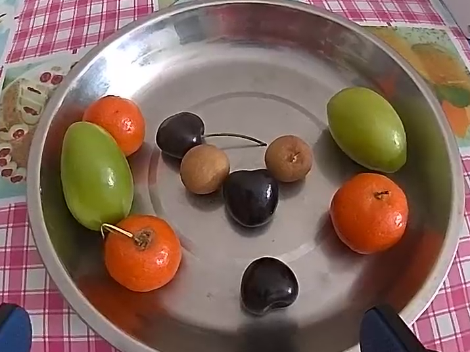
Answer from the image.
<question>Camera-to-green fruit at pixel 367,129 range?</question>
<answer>204 mm</answer>
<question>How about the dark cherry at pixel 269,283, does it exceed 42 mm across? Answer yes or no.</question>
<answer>no</answer>
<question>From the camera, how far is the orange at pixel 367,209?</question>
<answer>181 mm</answer>
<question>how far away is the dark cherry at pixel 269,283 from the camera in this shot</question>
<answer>184 mm</answer>
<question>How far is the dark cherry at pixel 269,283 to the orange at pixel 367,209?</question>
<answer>60 mm</answer>
